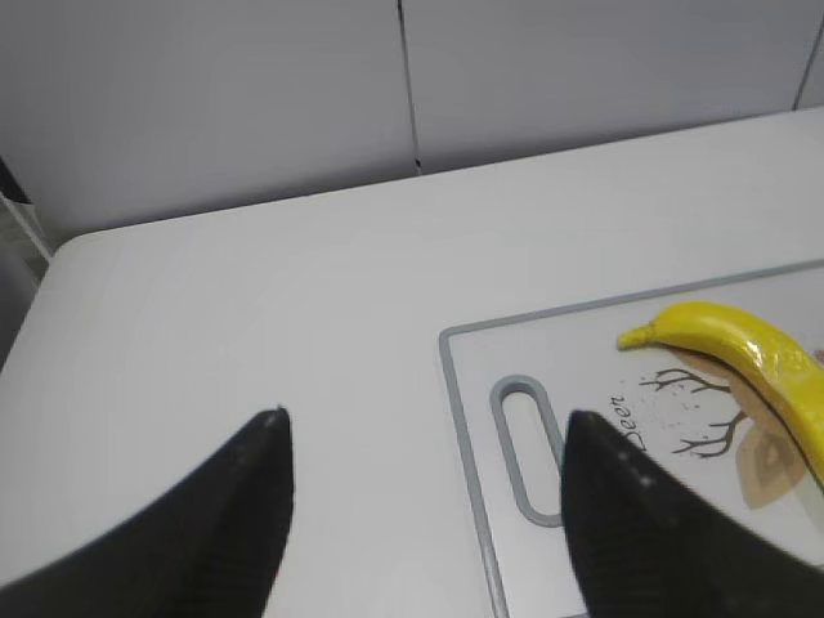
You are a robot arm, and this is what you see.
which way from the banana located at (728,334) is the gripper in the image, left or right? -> Left.
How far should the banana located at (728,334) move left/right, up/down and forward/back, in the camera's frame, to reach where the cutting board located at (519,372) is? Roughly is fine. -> 13 cm to the left; 3 cm down; 4 cm forward.
